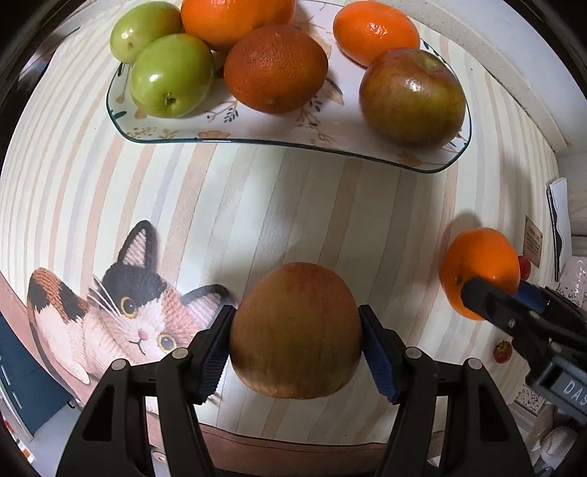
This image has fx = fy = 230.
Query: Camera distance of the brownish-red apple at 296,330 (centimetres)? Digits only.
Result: 8.0
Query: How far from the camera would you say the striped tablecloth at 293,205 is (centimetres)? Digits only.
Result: 13.4
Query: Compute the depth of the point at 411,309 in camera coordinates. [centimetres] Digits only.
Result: 14.4
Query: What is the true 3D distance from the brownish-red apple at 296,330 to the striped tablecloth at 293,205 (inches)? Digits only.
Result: 3.1
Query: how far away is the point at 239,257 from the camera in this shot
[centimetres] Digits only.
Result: 13.2
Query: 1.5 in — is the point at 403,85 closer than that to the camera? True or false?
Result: false
